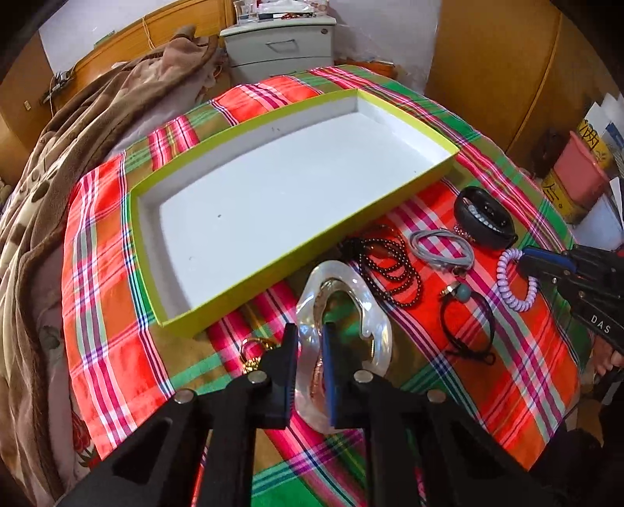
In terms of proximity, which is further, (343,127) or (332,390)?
(343,127)

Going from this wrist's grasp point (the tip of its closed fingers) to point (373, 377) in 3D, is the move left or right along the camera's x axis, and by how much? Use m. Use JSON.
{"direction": "right", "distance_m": 0.023}

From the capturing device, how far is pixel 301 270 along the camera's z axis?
16.8 centimetres

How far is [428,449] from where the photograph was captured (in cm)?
5.0

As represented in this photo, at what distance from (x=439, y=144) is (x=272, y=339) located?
23.4 cm

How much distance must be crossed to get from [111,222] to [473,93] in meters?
1.258

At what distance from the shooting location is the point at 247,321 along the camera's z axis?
0.504ft

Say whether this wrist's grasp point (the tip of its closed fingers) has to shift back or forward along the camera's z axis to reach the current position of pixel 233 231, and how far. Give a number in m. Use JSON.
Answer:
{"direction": "forward", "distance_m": 0.050}

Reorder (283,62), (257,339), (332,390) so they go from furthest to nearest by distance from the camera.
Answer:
1. (283,62)
2. (257,339)
3. (332,390)

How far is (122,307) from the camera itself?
15.7 cm

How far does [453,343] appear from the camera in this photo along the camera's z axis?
0.134 m

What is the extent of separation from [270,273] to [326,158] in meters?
0.135

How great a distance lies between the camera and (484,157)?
226 mm

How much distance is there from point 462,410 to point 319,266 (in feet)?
0.366

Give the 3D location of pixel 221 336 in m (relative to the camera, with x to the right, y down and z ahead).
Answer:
(-0.058, 0.046, 0.149)

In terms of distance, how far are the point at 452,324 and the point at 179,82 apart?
0.732 m

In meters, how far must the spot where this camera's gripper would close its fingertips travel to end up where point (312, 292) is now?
0.022

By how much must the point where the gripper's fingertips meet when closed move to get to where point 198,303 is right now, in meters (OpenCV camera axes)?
(-0.078, -0.010, 0.026)

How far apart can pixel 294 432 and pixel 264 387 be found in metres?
0.077

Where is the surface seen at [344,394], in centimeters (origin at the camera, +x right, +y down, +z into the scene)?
(1.2, 4.3, 7.3)

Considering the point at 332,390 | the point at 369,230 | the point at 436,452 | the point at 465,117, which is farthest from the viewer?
the point at 465,117

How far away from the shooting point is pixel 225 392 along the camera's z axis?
0.221 ft

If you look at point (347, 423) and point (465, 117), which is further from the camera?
point (465, 117)

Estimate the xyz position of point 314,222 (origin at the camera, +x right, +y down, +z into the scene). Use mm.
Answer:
(5, -35, 181)

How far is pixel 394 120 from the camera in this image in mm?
222

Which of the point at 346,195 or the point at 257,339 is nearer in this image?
the point at 257,339

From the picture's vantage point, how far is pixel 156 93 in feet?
1.231
